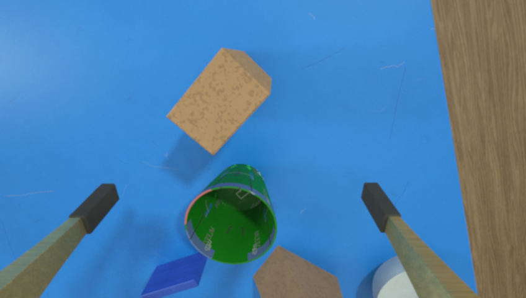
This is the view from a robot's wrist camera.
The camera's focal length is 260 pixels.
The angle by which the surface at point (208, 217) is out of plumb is 10°.
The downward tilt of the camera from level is 70°.
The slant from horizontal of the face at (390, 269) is 80°.
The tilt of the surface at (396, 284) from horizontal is 0°.
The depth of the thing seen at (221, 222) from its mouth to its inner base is 4.9 centimeters.
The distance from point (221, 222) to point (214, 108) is 11.4 centimeters.
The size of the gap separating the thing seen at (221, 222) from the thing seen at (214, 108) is 2.9 centimeters.
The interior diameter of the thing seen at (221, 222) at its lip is 5.5 centimeters.
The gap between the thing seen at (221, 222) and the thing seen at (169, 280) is 5.0 centimeters.
